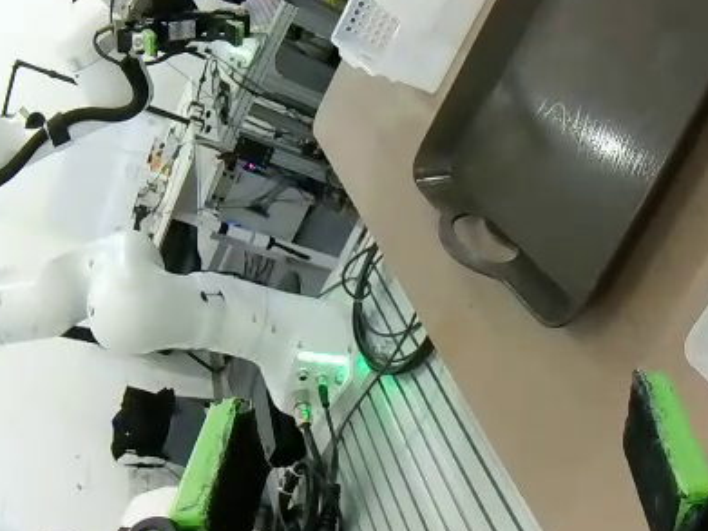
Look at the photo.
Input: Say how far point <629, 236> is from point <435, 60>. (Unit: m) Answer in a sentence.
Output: Point <629, 236> and point <435, 60> are 0.349m apart.
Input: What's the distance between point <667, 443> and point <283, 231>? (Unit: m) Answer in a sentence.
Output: The distance from point <667, 443> to point <283, 231> is 3.335m.
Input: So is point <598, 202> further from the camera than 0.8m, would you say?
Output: No
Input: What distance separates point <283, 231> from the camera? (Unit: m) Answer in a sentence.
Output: The camera is separated from point <283, 231> by 3.405m.
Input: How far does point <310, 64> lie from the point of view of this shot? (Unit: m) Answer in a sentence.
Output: The camera sees point <310, 64> at a depth of 3.068m.
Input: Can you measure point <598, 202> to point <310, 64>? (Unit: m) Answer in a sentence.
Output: Point <598, 202> and point <310, 64> sit about 2.836m from each other.
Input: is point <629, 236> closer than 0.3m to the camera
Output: No
